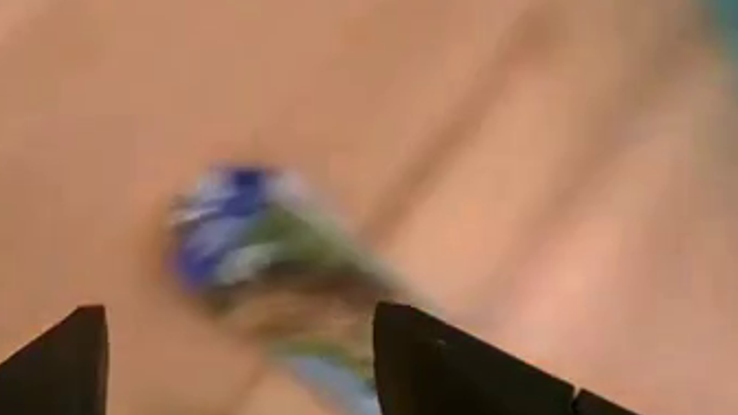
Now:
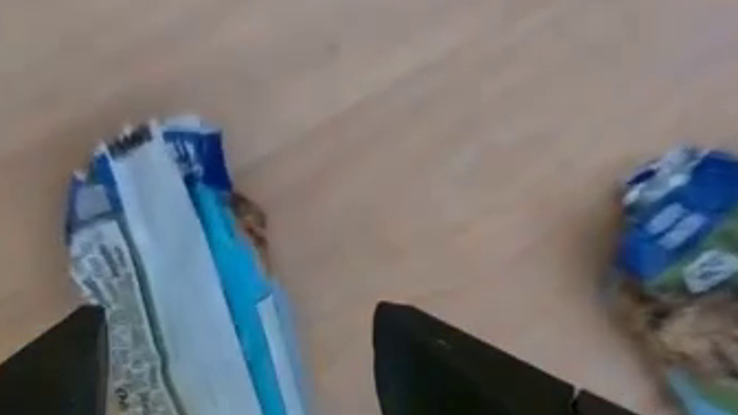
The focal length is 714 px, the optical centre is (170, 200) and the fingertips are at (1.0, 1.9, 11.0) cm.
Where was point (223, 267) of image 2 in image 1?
out of view
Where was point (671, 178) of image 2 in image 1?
[220, 195]
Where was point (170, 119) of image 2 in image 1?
out of view
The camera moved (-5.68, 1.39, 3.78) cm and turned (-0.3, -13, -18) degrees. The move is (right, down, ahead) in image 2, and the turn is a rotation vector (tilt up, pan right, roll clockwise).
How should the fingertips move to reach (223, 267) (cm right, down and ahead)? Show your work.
Same point in image 1: out of view, so can't triangulate
Depth ≈ 13.5 cm
Right of the camera = (x − centre x) × depth ÷ focal length = (223 − 170) × 13.5 ÷ 714 = 1.0 cm
Down from the camera = (y − centre y) × depth ÷ focal length = (267 − 200) × 13.5 ÷ 714 = 1.3 cm
From the fingertips = (right, down, depth) − fingertips = (1.0, 1.3, 13.5) − (1.0, 1.9, 11.0) = (0.0, -0.6, 2.5) cm
Is that point where the fingertips would close? no
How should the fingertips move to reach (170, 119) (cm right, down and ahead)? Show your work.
Same point in image 1: out of view, so can't triangulate
Depth ≈ 13.5 cm
Right of the camera = (x − centre x) × depth ÷ focal length = (170 − 170) × 13.5 ÷ 714 = 0.0 cm
Down from the camera = (y − centre y) × depth ÷ focal length = (119 − 200) × 13.5 ÷ 714 = -1.5 cm
From the fingertips = (right, down, depth) − fingertips = (0.0, -1.5, 13.5) − (1.0, 1.9, 11.0) = (-1.0, -3.4, 2.5) cm
Is that point where the fingertips would close? no
